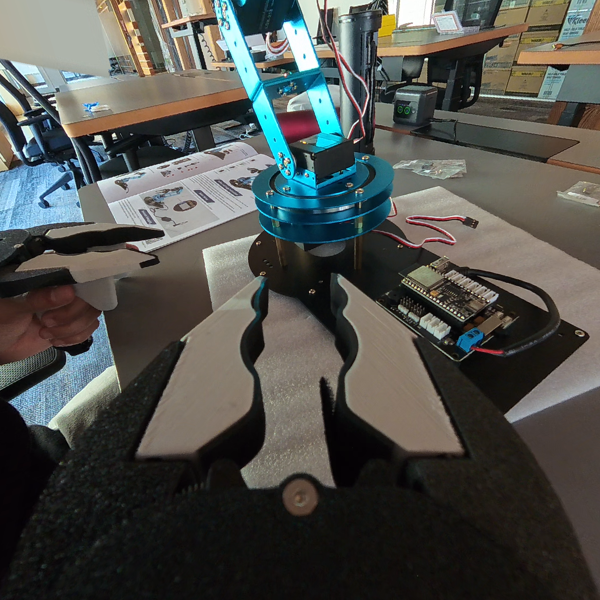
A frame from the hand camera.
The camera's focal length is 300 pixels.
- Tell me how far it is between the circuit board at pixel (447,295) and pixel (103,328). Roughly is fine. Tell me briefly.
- Estimated: 149 cm.
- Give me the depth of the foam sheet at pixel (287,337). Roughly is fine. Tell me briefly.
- 23 cm.
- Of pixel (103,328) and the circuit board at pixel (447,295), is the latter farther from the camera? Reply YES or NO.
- NO
